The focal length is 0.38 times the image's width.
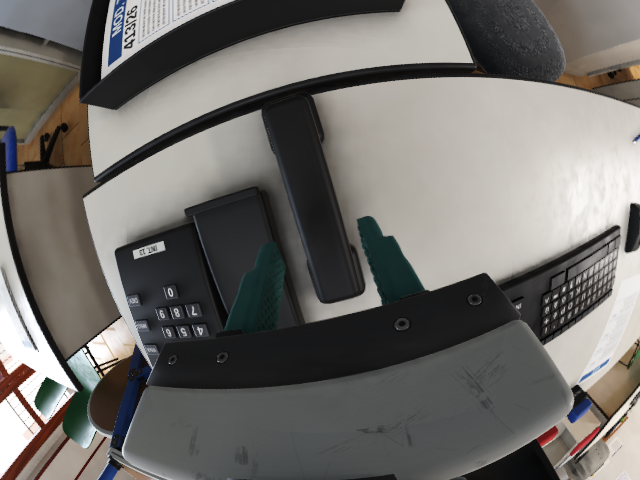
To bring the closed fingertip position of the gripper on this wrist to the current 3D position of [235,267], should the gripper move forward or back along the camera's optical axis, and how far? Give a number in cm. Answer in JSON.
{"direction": "forward", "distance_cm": 5.4}

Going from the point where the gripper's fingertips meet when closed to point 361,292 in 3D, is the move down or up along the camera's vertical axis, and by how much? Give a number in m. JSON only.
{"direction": "down", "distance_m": 0.044}

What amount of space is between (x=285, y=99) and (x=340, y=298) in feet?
0.53

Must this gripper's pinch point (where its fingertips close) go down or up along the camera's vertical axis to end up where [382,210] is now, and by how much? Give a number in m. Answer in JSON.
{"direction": "up", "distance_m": 0.029}

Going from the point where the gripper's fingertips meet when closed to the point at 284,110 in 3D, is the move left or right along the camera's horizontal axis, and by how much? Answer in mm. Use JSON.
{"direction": "left", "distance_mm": 26}

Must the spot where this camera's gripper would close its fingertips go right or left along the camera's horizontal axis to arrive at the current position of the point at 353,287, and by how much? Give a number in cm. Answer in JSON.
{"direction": "right", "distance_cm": 2.7}

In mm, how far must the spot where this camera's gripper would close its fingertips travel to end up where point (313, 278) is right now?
55

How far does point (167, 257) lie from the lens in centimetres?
20.5

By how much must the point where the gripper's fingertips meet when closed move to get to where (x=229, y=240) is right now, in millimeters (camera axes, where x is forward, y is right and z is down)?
(49, -77, -2)

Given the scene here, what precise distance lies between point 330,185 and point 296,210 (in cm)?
3.1

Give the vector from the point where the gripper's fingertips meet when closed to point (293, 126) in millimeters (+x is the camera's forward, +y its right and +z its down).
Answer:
(12, -19, -84)

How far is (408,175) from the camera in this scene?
8.13 inches

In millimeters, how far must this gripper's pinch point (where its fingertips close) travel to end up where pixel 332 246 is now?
34

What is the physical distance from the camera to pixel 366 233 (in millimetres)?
127

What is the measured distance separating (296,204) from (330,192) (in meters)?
0.03

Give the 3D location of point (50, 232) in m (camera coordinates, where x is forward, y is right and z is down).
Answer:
(0.435, -0.851, -0.024)

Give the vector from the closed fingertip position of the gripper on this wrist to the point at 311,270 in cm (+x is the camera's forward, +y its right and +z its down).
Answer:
(4.2, -0.6, 2.2)

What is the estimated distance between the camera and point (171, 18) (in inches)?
5.23

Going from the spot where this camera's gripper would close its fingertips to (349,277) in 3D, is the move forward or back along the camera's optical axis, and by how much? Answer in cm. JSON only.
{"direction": "forward", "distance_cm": 3.8}

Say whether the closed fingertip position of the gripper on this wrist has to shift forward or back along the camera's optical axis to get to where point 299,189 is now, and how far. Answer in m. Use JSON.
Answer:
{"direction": "forward", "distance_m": 0.023}
